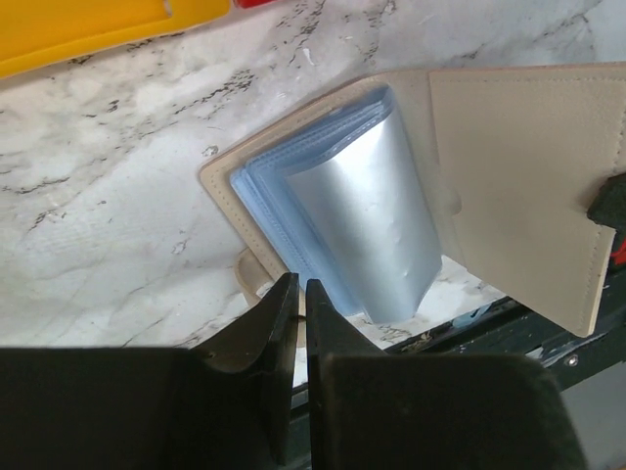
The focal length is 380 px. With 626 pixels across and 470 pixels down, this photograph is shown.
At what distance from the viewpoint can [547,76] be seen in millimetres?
107

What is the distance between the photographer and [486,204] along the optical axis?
145 mm

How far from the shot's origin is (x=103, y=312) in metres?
0.165

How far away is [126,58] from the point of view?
125mm

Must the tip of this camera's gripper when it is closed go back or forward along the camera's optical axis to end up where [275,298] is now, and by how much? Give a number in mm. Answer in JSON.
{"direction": "back", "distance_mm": 33}

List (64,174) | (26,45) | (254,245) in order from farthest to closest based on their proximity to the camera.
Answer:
(254,245) > (64,174) > (26,45)

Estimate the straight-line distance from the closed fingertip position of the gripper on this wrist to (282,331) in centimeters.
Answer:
5.5

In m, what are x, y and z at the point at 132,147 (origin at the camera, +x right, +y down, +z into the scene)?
(-0.066, -0.033, 0.138)

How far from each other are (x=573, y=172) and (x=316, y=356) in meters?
0.096

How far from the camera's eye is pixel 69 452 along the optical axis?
0.092 ft

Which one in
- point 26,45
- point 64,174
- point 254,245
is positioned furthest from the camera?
point 254,245

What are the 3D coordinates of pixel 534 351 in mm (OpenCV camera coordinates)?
(175, 89, 304)

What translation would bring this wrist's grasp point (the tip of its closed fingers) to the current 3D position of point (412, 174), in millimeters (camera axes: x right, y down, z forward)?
(45, -44, 2)

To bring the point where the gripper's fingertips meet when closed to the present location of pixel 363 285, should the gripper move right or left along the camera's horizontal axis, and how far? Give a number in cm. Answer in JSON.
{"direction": "right", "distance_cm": 2.6}

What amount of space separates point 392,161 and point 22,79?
0.407 ft

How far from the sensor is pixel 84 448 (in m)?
0.028

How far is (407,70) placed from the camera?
5.98 inches

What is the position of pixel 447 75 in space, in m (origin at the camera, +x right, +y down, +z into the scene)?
(0.046, -0.057, 0.132)

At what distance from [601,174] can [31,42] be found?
0.151 meters

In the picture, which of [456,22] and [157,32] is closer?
[157,32]

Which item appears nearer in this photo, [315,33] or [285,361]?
[285,361]

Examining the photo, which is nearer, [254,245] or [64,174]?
[64,174]

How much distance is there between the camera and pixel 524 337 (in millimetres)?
290

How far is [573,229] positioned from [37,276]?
0.195 m

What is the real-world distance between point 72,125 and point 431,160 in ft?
0.431

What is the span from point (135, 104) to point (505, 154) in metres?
0.128

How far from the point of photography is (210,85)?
0.137 meters
